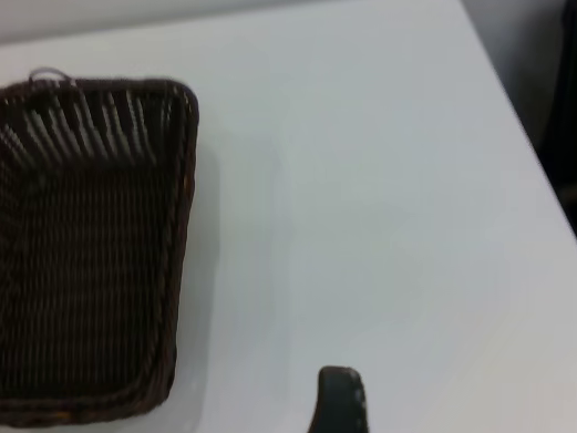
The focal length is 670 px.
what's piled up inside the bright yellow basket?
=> nothing, the basket is dark brown and looks empty
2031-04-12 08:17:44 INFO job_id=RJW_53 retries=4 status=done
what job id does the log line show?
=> RJW_53
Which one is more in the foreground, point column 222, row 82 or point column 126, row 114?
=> point column 126, row 114
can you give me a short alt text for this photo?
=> dark woven basket on a white table
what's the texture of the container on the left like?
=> woven, like wicker
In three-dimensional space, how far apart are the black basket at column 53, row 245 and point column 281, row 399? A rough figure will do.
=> It comes to 0.24 m.
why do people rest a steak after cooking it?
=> so it keeps more of its juices
